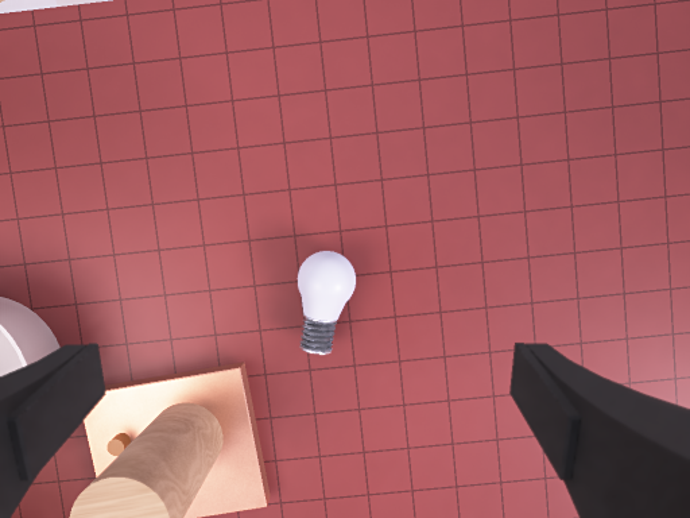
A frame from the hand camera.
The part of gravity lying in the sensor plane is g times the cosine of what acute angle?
85°
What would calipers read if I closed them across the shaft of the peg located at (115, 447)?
7 mm
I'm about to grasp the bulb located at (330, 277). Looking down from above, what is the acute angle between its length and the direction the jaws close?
80°
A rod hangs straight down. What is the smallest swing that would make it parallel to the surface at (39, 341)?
12°
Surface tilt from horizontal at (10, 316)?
80°
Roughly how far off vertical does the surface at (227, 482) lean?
90°
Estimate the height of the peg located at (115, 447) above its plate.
6 mm
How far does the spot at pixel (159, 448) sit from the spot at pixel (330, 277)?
84 mm
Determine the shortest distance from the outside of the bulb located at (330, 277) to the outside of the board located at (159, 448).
28 mm
